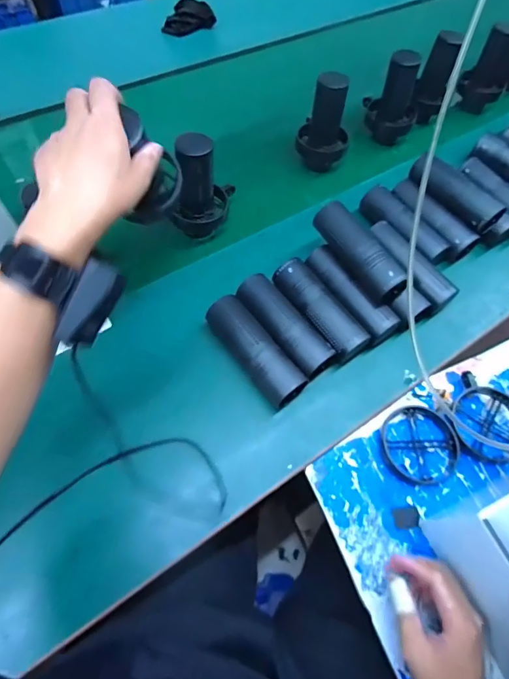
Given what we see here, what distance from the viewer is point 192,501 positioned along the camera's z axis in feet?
1.744

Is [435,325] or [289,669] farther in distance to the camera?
[435,325]

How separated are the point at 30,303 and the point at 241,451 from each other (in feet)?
1.069

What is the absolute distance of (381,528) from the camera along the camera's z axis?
20.02 inches

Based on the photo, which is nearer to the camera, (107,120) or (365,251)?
(107,120)

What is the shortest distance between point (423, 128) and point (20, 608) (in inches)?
41.48

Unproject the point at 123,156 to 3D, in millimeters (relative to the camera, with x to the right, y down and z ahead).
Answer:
(-117, -166, 353)

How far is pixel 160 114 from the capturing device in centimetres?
86.6

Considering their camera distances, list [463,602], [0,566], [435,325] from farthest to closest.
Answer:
[435,325] > [0,566] > [463,602]

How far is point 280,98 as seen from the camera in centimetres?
88.5

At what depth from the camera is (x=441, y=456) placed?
1.791 ft

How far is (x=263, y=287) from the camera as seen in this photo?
576 millimetres

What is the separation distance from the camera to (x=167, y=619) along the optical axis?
1.572 ft

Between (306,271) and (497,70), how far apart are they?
699 millimetres

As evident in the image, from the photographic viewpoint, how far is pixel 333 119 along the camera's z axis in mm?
684

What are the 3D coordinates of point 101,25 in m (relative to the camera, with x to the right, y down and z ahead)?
(-0.378, -0.775, 0.943)

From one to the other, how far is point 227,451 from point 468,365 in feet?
1.257

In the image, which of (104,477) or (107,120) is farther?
(104,477)

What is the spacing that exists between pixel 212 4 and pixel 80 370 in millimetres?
1044

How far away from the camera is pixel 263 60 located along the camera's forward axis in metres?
0.941

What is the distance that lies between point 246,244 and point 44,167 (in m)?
0.373

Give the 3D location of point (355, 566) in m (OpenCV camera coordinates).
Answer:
(0.118, 0.261, 0.489)

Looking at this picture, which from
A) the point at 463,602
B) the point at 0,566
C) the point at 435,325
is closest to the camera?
the point at 463,602
